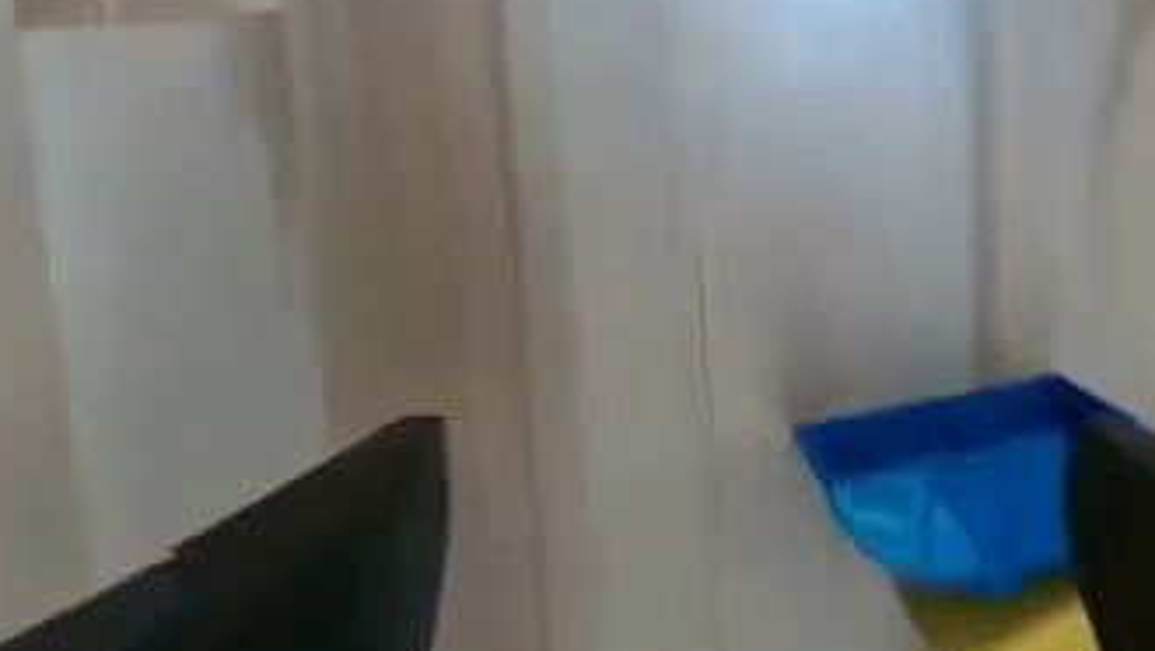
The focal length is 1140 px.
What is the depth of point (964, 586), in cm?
17.2
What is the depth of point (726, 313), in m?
0.193
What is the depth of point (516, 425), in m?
0.194
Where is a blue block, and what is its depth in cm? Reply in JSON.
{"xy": [936, 467], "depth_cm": 16.7}
